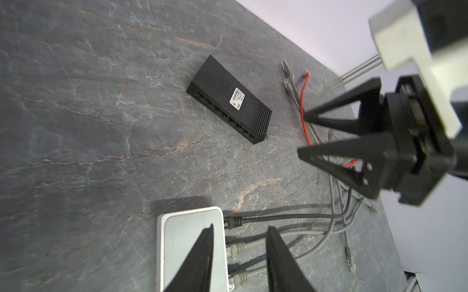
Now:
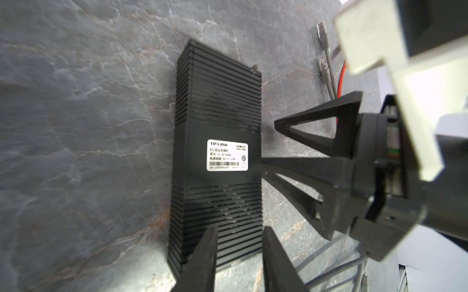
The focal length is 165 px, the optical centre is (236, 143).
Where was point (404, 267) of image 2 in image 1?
[414, 274]
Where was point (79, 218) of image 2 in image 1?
[151, 132]
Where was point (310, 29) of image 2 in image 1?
[276, 64]
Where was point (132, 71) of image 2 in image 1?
[173, 79]
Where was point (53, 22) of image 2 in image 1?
[146, 60]
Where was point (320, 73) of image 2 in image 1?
[286, 90]
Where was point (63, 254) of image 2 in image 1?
[145, 144]
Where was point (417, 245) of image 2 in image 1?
[417, 246]
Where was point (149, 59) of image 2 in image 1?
[180, 74]
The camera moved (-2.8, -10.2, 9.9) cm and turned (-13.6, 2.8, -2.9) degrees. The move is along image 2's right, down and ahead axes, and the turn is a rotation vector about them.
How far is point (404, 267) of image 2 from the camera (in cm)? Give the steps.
Match in image 1: (414, 274)
Lens distortion: small, but non-square pixels can throw off triangulation
Depth ≈ 56.6 cm
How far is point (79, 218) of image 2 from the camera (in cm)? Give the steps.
Match in image 1: (151, 132)
Lens distortion: small
Corrected for the turn = (151, 132) rotated by (13.6, -2.8, 2.9) degrees = (138, 85)
Shift in y = 85 - 218 = -133 px
Pixels from centre = 85 - 143 = -58 px
Depth = (focal length · move down - pixels from centre · move ahead) / shift = (165 · (-10.2) - (-58) · 9.9) / (-133) = (-1683 - (-574.2)) / (-133) = -1108.8 / (-133) = 8.3 cm
